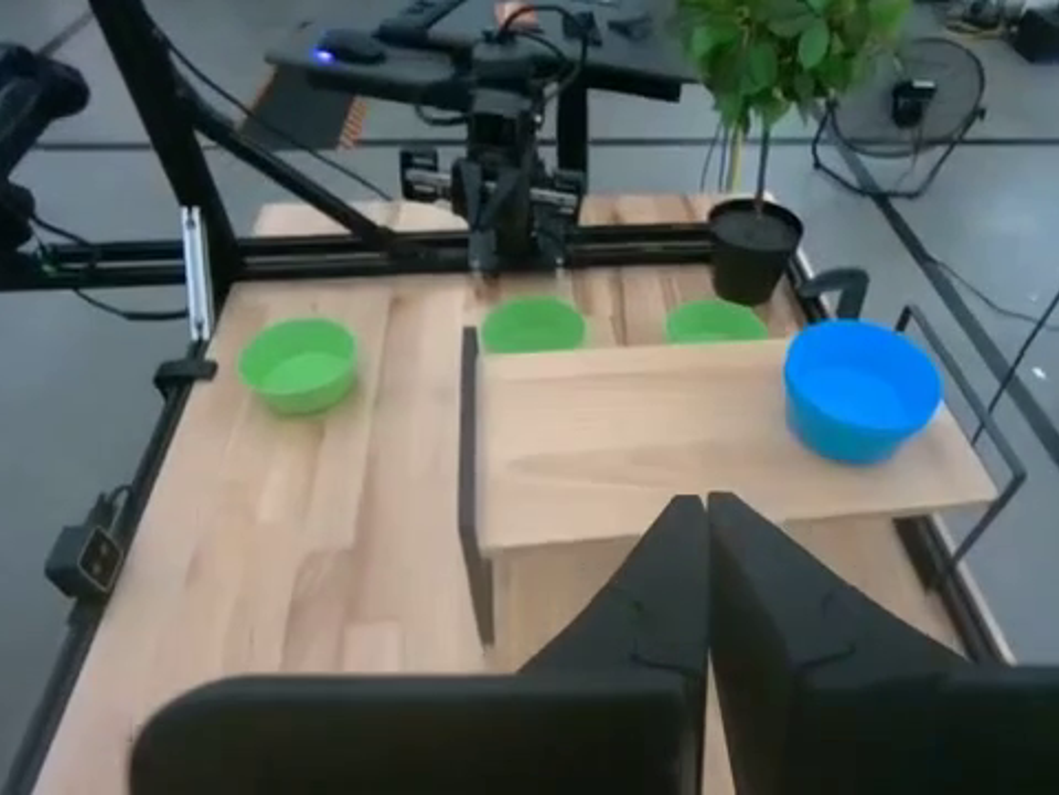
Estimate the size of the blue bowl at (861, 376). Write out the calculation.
True span: about 11.8 cm
Opposite edges: (788, 391), (940, 391)
Span in the image = 940 - 788 = 152 px
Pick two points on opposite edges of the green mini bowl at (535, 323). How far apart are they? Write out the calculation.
True span: about 11.2 cm
Opposite edges: (484, 324), (583, 324)
Span in the image = 583 - 484 = 99 px
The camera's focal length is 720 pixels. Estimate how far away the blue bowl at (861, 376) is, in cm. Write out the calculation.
Distance from the camera = focal length * true span / span in the image = 720 * 11.8 / 152 = 55.9 cm
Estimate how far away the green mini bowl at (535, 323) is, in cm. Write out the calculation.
Distance from the camera = focal length * true span / span in the image = 720 * 11.2 / 99 = 81.5 cm
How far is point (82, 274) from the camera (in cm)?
87.4
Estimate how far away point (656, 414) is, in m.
0.592
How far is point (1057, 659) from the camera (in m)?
1.486
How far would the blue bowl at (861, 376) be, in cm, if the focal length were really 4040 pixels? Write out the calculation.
Distance from the camera = focal length * true span / span in the image = 4040 * 11.8 / 152 = 313.6 cm
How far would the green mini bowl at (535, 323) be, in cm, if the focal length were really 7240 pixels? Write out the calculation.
Distance from the camera = focal length * true span / span in the image = 7240 * 11.2 / 99 = 819.1 cm
